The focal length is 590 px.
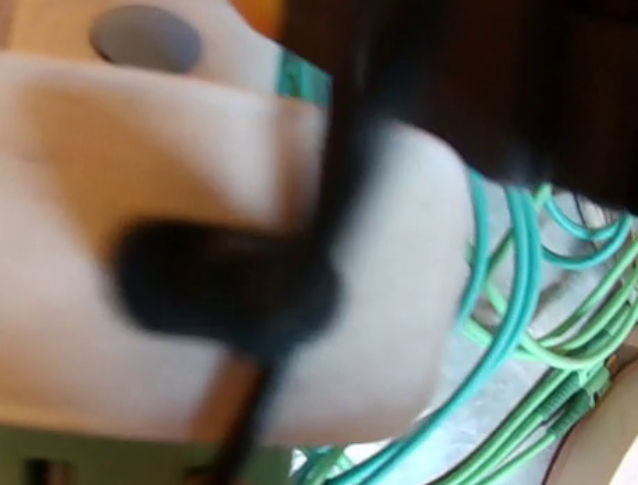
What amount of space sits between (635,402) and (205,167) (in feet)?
0.639

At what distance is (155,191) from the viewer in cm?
5.1

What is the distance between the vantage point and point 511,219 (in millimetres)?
153

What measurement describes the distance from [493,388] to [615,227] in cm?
6.7

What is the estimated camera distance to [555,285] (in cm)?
17.3

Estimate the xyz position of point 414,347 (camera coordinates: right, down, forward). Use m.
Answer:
(0.010, 0.011, 0.062)

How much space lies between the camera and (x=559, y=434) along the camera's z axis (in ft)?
0.591

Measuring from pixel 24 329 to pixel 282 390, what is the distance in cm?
2.5

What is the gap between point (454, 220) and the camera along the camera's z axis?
6.3 cm

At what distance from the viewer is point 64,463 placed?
5.4cm

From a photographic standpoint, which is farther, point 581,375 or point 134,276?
point 581,375

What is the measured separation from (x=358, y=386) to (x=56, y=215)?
0.034 metres

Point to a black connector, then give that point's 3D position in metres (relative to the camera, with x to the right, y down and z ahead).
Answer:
(223,283), at (-0.008, 0.004, 0.050)

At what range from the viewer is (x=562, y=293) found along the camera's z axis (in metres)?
0.175

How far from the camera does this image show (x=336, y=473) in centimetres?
15.1

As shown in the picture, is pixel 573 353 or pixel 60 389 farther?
pixel 573 353

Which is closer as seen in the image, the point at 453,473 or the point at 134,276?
the point at 134,276

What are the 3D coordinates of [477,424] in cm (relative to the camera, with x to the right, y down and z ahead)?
(5.0, 5.5, 16.9)
